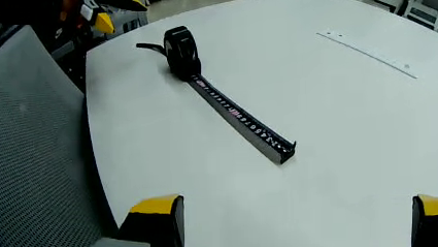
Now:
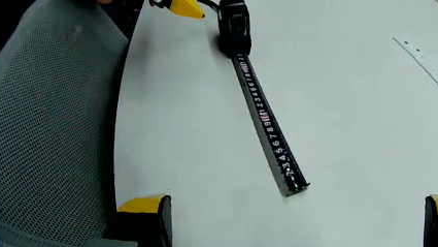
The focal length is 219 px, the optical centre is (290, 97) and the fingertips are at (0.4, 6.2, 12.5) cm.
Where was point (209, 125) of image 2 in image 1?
[188, 135]
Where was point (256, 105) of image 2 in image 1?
[224, 107]
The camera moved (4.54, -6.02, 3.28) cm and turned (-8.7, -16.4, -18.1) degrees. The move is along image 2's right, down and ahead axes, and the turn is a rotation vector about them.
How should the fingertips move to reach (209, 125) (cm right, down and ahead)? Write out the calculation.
Match in image 1: (188, 135)
Lens distortion: too large to triangulate
Depth by eye ≈ 26.6 cm
Right of the camera ≈ -10.4 cm
Down from the camera ≈ 3.7 cm
Offset = (right, down, depth) - fingertips = (-10.4, 3.7, 26.6) - (0.4, 6.2, 12.5) = (-10.8, -2.5, 14.1) cm
Would the fingertips close on that exact spot? no
